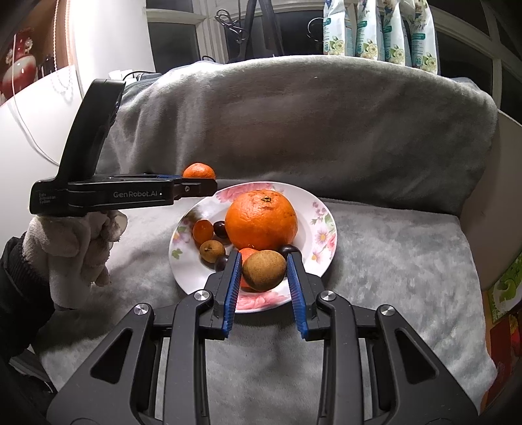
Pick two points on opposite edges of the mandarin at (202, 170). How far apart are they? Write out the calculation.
Actual size ≈ 3.3 cm
Opposite edges: (184, 169), (214, 171)
Size in pixels = √((214 − 184)² + (171 − 169)²) = 30 px
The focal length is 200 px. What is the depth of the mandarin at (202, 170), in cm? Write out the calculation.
Distance = focal length × actual size ÷ size in pixels = 200 × 3.3 ÷ 30 = 22.0 cm
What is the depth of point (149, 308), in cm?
6.2
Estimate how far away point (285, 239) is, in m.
0.189
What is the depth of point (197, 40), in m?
0.741
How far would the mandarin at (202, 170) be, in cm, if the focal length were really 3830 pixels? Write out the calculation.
Distance = focal length × actual size ÷ size in pixels = 3830 × 3.3 ÷ 30 = 421.3 cm
